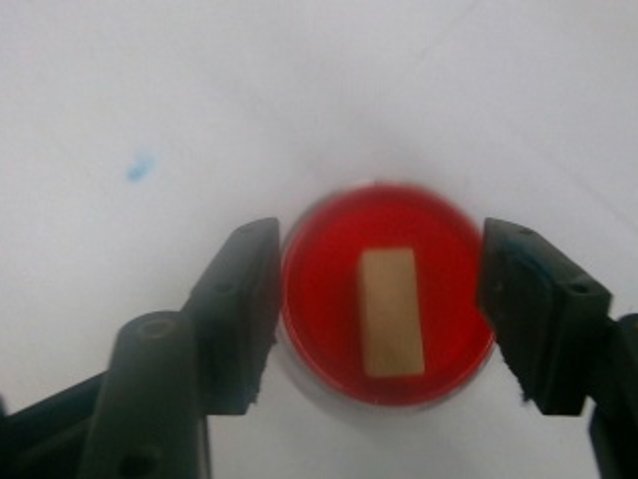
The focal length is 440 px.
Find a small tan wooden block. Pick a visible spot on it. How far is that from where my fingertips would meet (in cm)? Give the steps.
Where the fingertips would meet: at (380, 264), depth: about 11.2 cm
Small tan wooden block: at (391, 310), depth: about 12.2 cm
Forward = object depth - fingertip depth = 12.2 - 11.2 = 1.0 cm
Right of the fingertips: about 0.4 cm
Down from the fingertips: about 1.4 cm
Distance = sqrt(forward^2 + right^2 + down^2) = sqrt(1.0^2 + 0.4^2 + 1.4^2) = 1.8 cm
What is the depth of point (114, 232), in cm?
15.8
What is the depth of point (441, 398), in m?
0.155
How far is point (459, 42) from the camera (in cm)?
19.2
